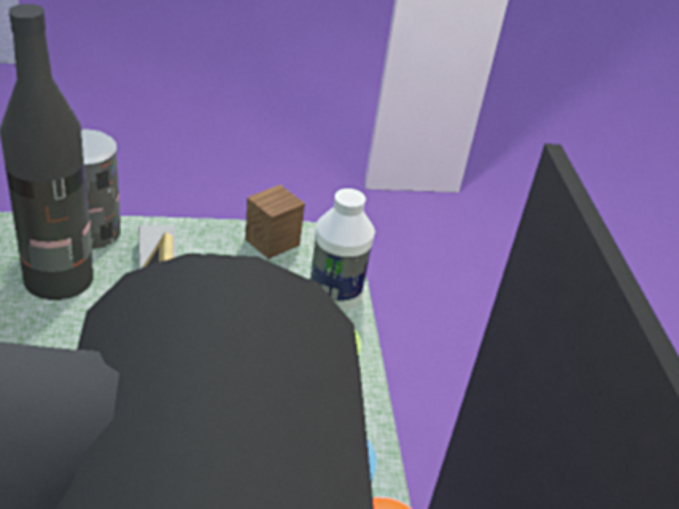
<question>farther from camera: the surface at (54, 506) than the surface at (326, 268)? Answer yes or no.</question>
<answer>No</answer>
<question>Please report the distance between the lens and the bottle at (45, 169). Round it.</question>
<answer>0.79m</answer>
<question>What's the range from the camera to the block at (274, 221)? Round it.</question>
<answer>0.96m</answer>
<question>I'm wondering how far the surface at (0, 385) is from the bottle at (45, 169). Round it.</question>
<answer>0.60m</answer>
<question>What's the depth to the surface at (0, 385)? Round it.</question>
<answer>0.24m</answer>
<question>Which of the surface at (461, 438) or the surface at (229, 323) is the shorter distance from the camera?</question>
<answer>The surface at (229, 323)</answer>
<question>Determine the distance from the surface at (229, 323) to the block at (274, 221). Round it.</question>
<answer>0.70m</answer>
